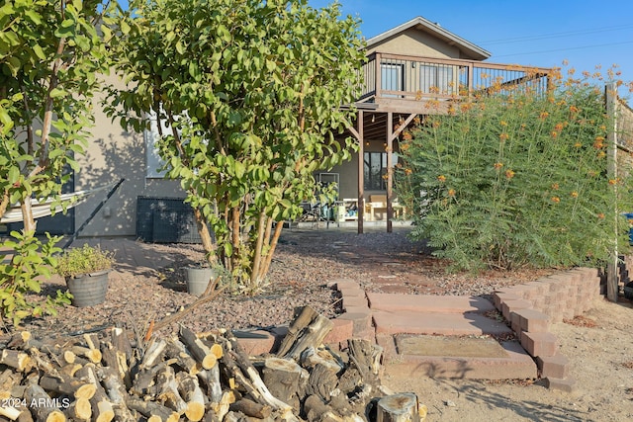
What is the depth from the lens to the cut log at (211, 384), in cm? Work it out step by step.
Edge pixels: (203, 369), (218, 402)
Physical size across the line of sight ≈ 17.2 cm
Size in the image = √((218 − 203)² + (402 − 369)²) = 36 px
Focal length ≈ 470 px
Depth = focal length × physical size / size in the image = 470 × 17.2 / 36 = 224.6 cm
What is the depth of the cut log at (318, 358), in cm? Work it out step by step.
Edge pixels: (299, 358), (343, 366)
Physical size across the line of sight ≈ 24.7 cm
Size in the image = √((343 − 299)² + (366 − 358)²) = 45 px
Depth = focal length × physical size / size in the image = 470 × 24.7 / 45 = 258.0 cm
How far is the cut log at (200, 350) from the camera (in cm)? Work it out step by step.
Edge pixels: (180, 327), (213, 367)
Physical size across the line of sight ≈ 25.7 cm
Size in the image = √((213 − 180)² + (367 − 327)²) = 52 px
Depth = focal length × physical size / size in the image = 470 × 25.7 / 52 = 232.3 cm
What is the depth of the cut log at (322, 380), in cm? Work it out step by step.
Edge pixels: (321, 364), (309, 395)
Physical size across the line of sight ≈ 17.2 cm
Size in the image = √((321 − 309)² + (395 − 364)²) = 33 px
Depth = focal length × physical size / size in the image = 470 × 17.2 / 33 = 245.0 cm
